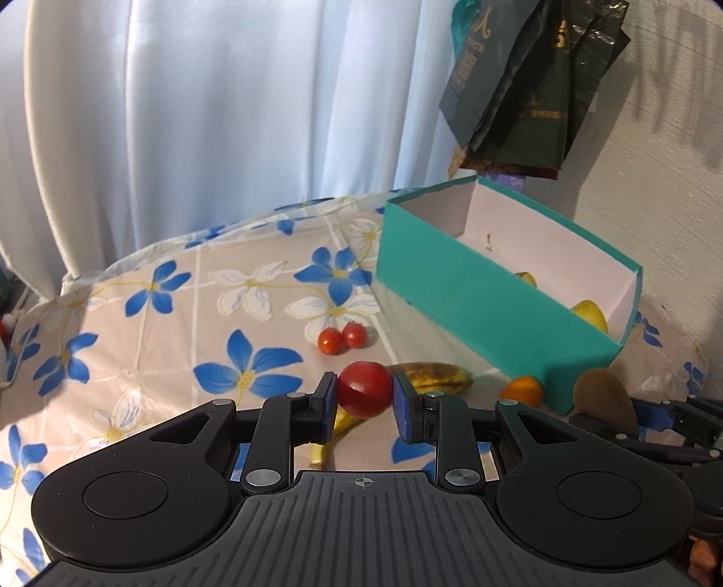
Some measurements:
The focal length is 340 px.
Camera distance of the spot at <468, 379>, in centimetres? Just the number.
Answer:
30
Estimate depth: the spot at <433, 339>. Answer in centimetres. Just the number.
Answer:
36
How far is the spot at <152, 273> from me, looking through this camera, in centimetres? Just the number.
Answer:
41
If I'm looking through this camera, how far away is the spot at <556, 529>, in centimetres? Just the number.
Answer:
4
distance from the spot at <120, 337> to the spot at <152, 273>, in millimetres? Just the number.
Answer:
120
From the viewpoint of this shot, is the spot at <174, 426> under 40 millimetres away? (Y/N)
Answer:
N
